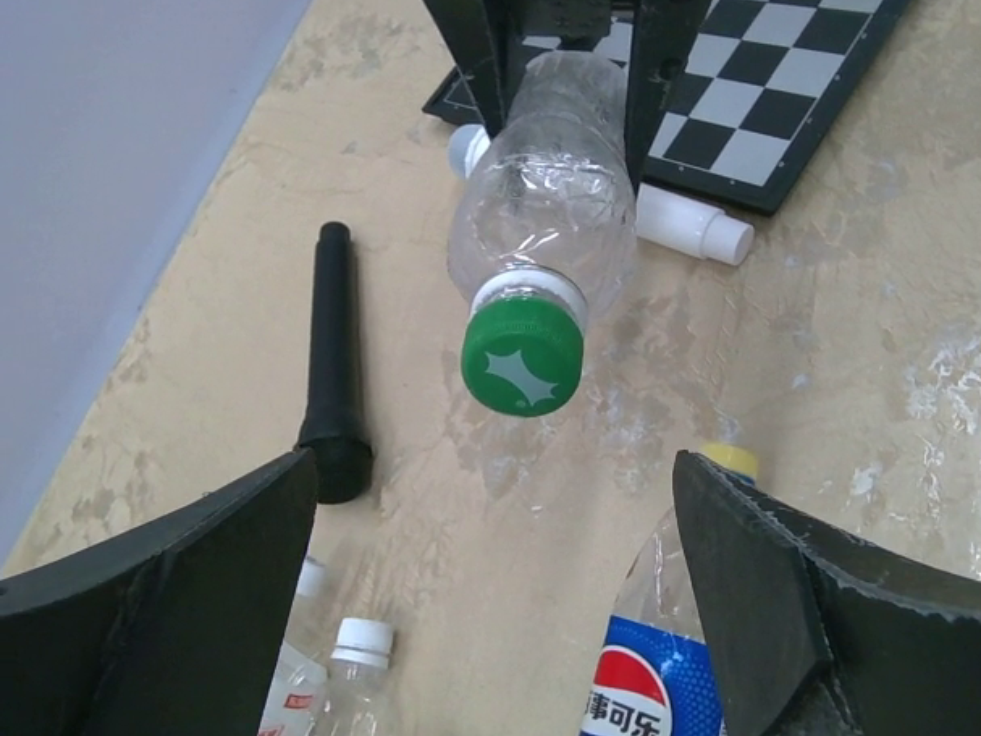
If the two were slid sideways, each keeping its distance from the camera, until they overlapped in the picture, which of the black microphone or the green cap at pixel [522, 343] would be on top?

the green cap

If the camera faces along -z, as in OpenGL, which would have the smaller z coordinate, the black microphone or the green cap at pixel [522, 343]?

the black microphone

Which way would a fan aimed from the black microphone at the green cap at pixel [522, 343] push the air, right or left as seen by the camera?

right

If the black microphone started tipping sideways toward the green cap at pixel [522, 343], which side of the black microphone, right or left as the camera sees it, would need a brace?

right

